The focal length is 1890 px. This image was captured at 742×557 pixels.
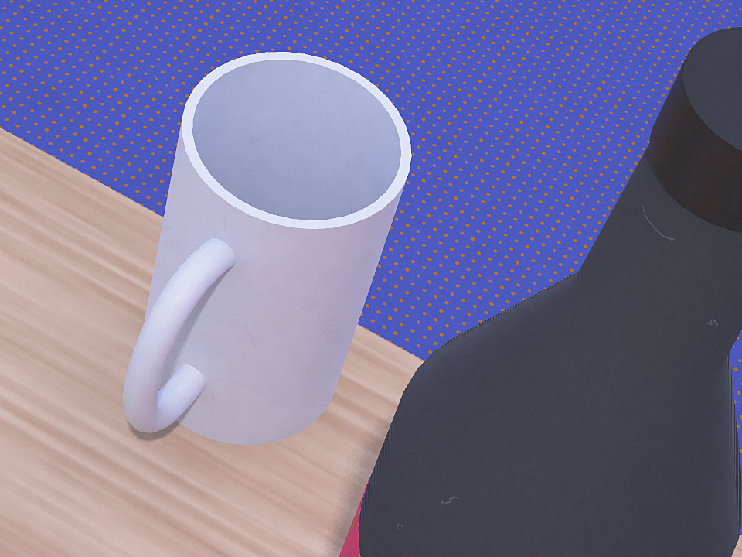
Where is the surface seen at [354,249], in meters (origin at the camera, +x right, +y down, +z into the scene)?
(-0.005, -0.008, 0.532)

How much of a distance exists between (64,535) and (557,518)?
24.8 centimetres

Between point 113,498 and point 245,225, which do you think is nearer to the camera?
point 245,225

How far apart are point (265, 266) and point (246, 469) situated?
0.09m

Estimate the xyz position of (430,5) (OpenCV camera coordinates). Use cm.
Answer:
(6.2, -28.4, 196.5)

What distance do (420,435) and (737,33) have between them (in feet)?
0.37

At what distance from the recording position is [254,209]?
0.52 metres

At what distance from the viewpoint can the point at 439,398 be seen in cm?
37.9

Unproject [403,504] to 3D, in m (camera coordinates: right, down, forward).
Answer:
(0.006, 0.046, 0.381)

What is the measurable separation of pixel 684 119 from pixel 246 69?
0.26 m

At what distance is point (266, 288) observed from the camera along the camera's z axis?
1.760 feet

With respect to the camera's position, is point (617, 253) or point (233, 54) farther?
point (233, 54)

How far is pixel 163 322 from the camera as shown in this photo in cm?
51.6

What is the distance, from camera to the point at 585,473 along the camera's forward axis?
0.35m

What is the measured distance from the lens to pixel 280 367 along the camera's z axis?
0.57 m

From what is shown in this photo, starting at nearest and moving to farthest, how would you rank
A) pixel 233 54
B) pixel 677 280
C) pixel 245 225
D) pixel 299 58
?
pixel 677 280 < pixel 245 225 < pixel 299 58 < pixel 233 54

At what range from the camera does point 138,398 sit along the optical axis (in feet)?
1.75

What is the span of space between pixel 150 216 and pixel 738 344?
3.945 ft

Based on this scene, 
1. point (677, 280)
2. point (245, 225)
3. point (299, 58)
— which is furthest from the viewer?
point (299, 58)

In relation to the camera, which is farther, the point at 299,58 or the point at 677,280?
the point at 299,58

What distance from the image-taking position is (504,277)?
5.787ft

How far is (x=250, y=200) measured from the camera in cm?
60.2

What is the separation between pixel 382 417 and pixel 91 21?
1301 mm
